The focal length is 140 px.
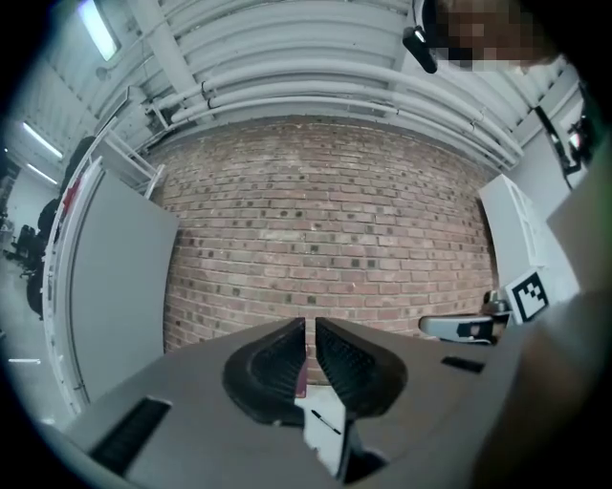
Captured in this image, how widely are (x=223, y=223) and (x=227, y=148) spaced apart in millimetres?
659

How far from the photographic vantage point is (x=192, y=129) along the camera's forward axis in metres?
1.050

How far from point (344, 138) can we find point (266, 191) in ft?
2.226

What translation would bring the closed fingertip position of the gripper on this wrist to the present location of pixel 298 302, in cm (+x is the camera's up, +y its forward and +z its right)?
(-20.4, 50.5, -4.8)

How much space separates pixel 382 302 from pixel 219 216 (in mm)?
968

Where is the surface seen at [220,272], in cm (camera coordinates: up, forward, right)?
(-14.3, 65.9, -44.3)

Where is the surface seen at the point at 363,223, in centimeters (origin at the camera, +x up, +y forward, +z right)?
(11.1, 70.1, 28.5)

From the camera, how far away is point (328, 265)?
0.654 m

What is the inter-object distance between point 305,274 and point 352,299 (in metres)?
0.241

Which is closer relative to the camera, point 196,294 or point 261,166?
point 196,294

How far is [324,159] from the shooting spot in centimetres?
81.9

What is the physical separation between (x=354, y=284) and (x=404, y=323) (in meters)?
0.325

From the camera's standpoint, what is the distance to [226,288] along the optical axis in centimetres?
63.7

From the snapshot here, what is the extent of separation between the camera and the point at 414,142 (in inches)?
34.34

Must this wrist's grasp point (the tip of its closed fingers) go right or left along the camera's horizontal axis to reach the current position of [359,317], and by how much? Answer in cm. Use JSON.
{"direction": "right", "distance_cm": 22.2}

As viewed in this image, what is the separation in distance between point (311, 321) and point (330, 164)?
2.834 ft

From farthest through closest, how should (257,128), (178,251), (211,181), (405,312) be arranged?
1. (257,128)
2. (211,181)
3. (178,251)
4. (405,312)

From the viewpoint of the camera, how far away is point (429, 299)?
1.924ft

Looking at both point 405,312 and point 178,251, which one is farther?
point 178,251

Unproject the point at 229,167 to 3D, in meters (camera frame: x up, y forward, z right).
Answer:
(0.525, 0.838, -0.535)

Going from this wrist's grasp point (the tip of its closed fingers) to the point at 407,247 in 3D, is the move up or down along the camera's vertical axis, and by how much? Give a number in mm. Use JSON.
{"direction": "up", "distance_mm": 37}

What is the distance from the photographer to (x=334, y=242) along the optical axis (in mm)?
681

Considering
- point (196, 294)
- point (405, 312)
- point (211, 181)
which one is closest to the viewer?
point (405, 312)

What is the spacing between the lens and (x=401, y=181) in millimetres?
763

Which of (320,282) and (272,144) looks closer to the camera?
(320,282)

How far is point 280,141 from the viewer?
2.889 feet

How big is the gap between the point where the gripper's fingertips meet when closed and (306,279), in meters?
0.541
